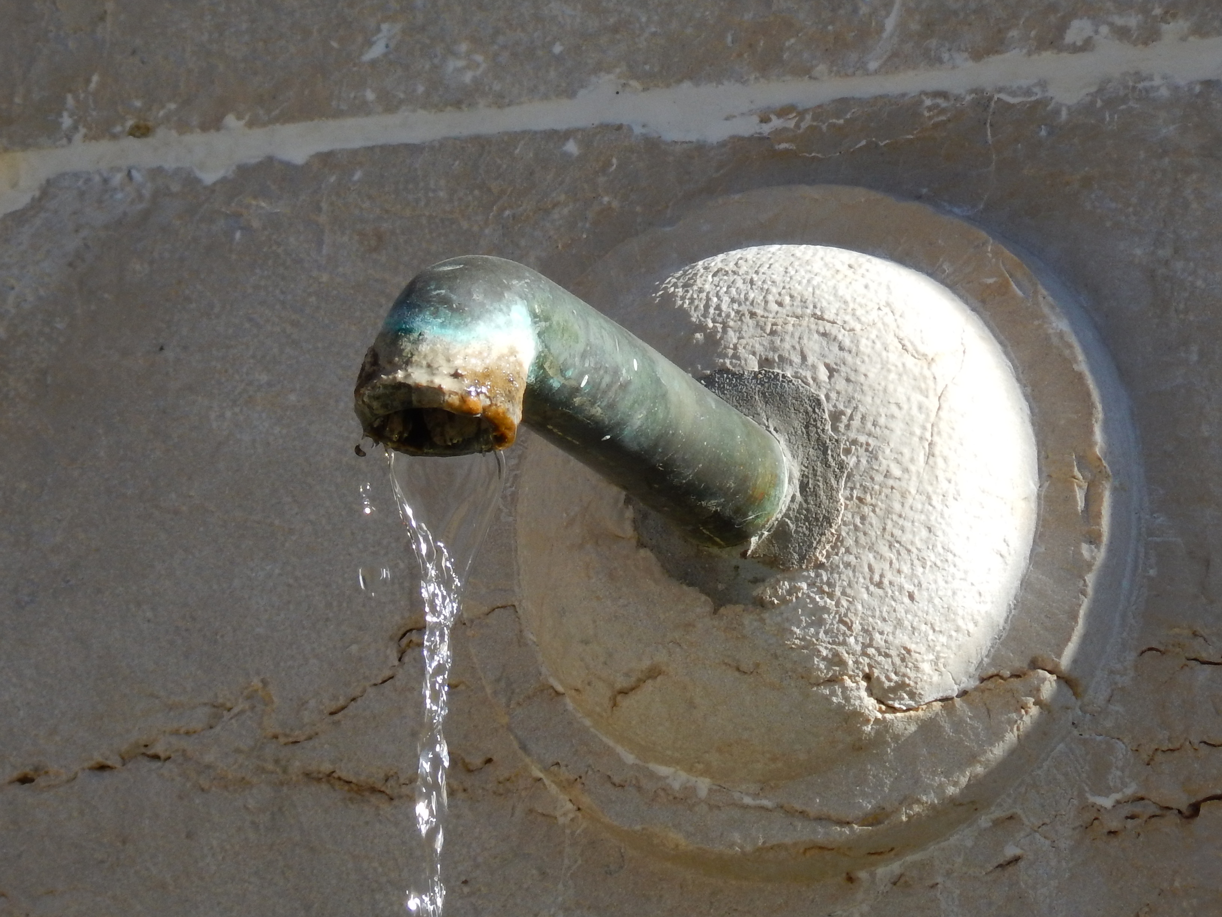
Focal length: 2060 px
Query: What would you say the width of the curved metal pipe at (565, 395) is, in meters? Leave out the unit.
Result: 0.029
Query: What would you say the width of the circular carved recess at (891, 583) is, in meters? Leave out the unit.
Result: 0.186
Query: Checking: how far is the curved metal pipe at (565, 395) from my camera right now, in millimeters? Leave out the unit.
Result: 450
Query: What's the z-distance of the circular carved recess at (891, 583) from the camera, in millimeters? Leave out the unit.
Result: 531
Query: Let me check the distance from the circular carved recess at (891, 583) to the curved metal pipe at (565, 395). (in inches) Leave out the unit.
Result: 4.9
